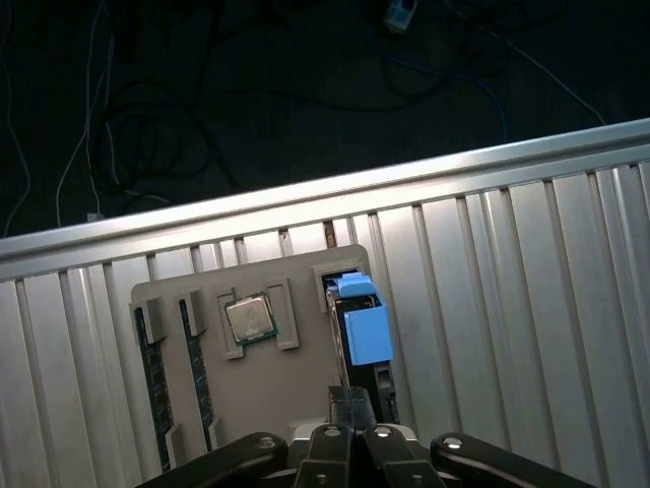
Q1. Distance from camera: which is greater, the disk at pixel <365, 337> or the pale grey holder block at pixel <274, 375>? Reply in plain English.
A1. The pale grey holder block is the more distant one.

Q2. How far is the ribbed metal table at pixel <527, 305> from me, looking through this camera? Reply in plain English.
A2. Estimated at 13.9 inches.

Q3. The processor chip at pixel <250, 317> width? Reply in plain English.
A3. About 1.4 inches across.

